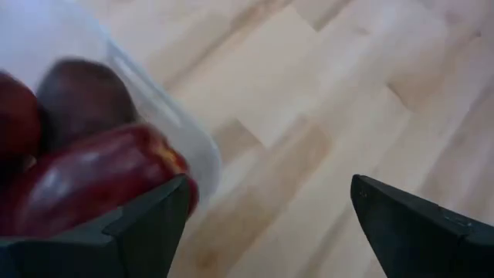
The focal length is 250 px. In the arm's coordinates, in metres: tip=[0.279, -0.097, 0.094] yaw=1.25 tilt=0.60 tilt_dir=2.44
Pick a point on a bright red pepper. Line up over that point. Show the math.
Bright red pepper: at (74, 200)
Spot straight below the gripper: (230, 189)
Offset right in the image ≈ -0.080 m
Offset up in the image ≈ -0.007 m
Image right, in the arm's axes = (cos(yaw), sin(yaw)) = (cos(1.25), sin(1.25)) = (0.315, 0.949)
Image up, in the arm's axes = (-sin(yaw), cos(yaw)) = (-0.949, 0.315)
Move = offset right × image right + offset up × image up = -0.080 × (0.315, 0.949) + (-0.007) × (-0.949, 0.315) = (-0.019, -0.078) m
New position = tip + move = (0.279, -0.097) + (-0.019, -0.078) = (0.260, -0.175) m
Distance to move = √((-0.019)² + (-0.078)²) = 0.080 m
Lined up to begin with (within 0.02 m)? 0.080 ≥ 0.02, so no
